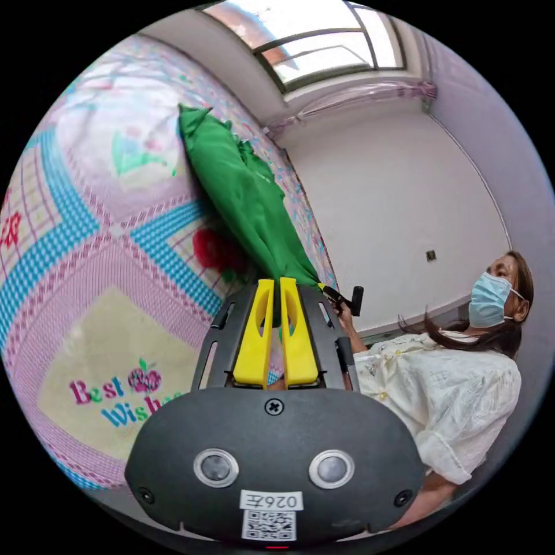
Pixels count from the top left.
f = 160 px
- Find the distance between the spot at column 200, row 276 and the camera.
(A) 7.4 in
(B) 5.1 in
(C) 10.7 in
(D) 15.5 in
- (C)
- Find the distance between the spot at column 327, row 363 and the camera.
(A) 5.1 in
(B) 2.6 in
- (B)
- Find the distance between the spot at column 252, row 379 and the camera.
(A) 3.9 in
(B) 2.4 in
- (B)
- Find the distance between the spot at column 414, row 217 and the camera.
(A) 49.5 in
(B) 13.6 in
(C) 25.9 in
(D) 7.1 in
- (A)
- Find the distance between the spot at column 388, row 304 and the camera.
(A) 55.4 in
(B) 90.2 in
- (A)
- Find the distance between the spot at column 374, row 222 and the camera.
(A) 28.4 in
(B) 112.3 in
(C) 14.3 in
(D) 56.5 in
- (D)
